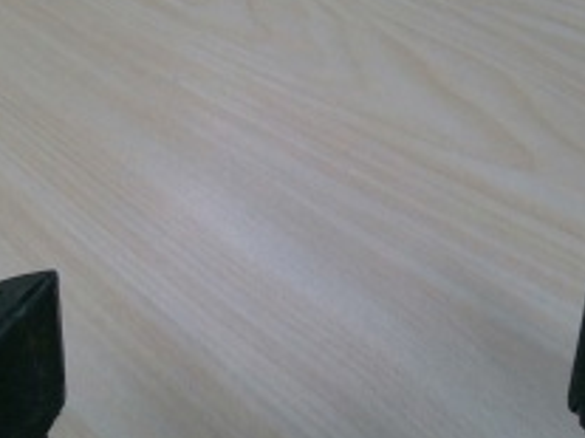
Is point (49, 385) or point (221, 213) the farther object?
point (221, 213)

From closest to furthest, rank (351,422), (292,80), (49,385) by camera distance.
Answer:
(49,385)
(351,422)
(292,80)

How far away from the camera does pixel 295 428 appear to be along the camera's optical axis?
0.136 m

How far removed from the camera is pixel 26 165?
182mm

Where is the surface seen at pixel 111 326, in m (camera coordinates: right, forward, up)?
(-0.046, 0.151, -0.027)

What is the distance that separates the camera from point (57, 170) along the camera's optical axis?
0.180 m

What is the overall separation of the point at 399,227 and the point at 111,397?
0.281 feet

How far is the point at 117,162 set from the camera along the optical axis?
0.596 feet

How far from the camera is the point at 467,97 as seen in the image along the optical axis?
0.634 feet

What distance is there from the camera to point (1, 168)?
0.181 meters

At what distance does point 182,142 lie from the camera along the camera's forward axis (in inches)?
7.30

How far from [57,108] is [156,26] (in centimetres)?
4.7

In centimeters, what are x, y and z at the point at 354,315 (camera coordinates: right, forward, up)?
(1.5, 15.2, -2.4)

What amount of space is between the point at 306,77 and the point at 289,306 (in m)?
0.081

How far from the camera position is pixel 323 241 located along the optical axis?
0.539 ft

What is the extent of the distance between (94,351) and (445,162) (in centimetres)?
10.9

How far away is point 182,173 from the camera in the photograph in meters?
0.179

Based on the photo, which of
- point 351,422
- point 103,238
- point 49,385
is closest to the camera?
point 49,385

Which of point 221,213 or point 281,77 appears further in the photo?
point 281,77

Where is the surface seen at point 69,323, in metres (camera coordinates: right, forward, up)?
(-0.057, 0.152, -0.027)

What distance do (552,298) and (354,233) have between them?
51 mm

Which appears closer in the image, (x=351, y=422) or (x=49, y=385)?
(x=49, y=385)

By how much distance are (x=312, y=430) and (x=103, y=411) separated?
1.92 inches
